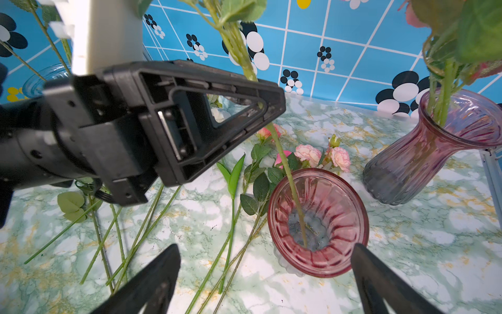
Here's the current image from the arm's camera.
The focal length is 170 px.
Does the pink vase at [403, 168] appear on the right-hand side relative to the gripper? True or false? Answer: true
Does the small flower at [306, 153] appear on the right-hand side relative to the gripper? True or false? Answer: true
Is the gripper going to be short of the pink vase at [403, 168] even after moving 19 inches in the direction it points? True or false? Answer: false
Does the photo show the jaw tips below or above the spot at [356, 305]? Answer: In the photo, the jaw tips are above the spot at [356, 305].
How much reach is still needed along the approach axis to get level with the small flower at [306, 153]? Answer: Roughly 11.7 inches ahead of the tips.
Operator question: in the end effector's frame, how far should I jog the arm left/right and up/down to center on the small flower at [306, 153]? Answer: The gripper should go 4.0 inches to the right and 3.5 inches down.
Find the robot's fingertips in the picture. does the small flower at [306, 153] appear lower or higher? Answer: The small flower at [306, 153] is higher in the picture.
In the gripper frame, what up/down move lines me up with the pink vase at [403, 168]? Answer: The up/down move of the end effector in its own frame that lines it up with the pink vase at [403, 168] is 2.8 inches down.
